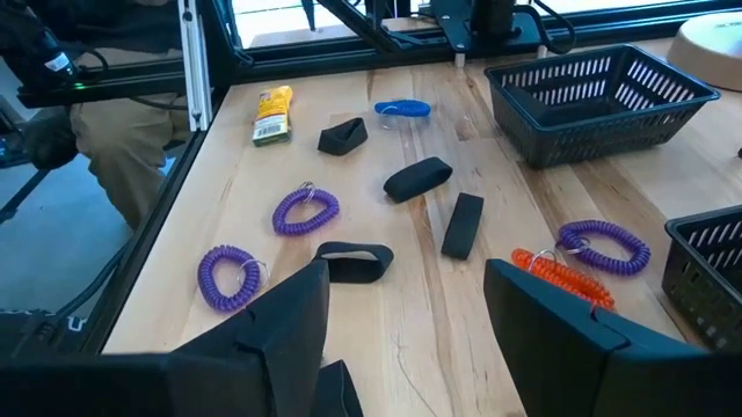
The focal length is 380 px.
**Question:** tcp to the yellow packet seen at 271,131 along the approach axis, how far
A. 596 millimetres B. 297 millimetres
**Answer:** B.

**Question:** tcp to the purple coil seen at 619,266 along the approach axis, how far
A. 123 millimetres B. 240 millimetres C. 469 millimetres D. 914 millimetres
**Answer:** A.

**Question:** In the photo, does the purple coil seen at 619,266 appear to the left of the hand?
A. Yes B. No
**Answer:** B.

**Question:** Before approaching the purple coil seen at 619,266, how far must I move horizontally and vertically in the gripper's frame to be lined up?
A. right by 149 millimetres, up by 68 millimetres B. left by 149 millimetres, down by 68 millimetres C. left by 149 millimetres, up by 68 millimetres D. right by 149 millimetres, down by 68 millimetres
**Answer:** D.

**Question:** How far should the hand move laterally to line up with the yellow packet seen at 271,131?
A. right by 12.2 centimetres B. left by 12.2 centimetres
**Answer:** B.

